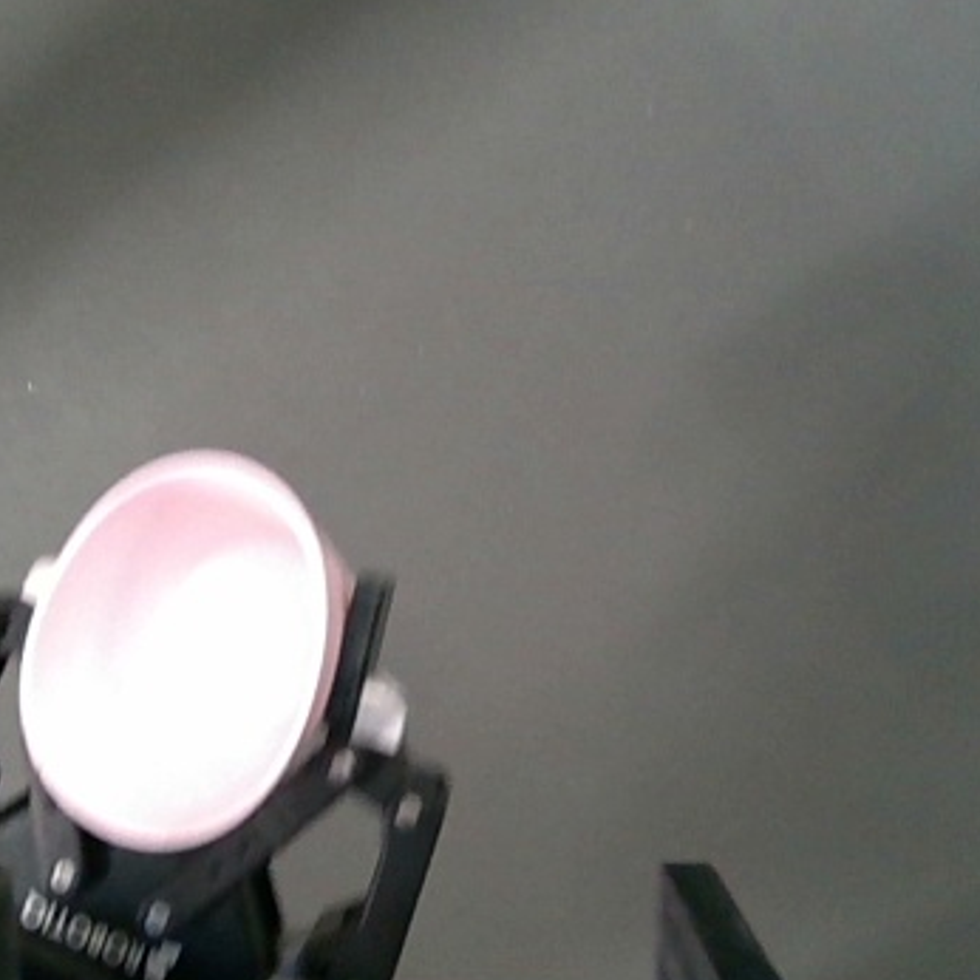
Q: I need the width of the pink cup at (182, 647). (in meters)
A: About 0.078 meters.
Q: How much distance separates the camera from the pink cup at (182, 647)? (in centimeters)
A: Somewhere near 24.3 centimeters.
